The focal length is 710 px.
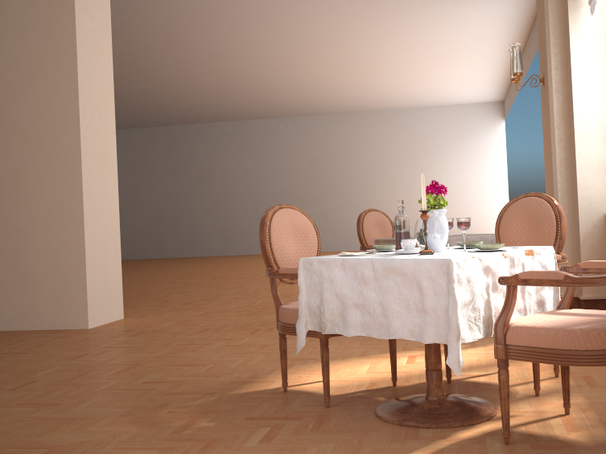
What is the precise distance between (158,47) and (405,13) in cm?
437

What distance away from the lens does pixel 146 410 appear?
10.9 ft

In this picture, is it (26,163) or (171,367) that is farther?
(26,163)

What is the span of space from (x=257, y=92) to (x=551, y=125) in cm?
1182

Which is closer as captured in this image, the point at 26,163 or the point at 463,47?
the point at 26,163

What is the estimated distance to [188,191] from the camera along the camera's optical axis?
21626 millimetres

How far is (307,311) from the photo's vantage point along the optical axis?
3.01 metres

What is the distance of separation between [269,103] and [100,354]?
46.4ft

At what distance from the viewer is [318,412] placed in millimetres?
3114

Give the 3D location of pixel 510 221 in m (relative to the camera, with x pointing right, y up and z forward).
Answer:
(1.09, 0.03, 3.70)

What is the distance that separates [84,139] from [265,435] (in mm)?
4265

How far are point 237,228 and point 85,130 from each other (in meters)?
14.9

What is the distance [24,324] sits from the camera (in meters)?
6.43

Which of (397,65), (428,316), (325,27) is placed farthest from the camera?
(397,65)

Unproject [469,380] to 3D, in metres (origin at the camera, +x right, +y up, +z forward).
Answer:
(0.83, -0.77, 3.55)

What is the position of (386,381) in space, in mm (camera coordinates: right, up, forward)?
(428, -787, 3639)

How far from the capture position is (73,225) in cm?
632

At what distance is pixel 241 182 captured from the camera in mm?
21258

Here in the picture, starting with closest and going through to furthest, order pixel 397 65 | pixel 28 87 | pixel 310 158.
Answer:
pixel 28 87
pixel 397 65
pixel 310 158

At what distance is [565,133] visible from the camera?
222 inches

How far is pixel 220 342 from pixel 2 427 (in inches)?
83.6

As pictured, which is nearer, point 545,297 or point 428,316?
point 428,316

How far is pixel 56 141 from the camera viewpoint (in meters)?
6.34
